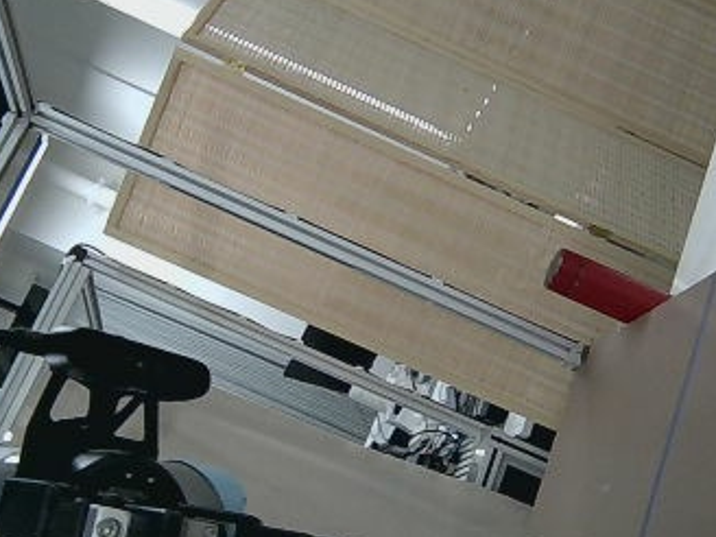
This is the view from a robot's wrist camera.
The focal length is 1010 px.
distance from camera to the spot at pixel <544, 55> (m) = 2.29
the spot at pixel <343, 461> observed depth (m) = 2.01
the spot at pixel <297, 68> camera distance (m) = 2.13
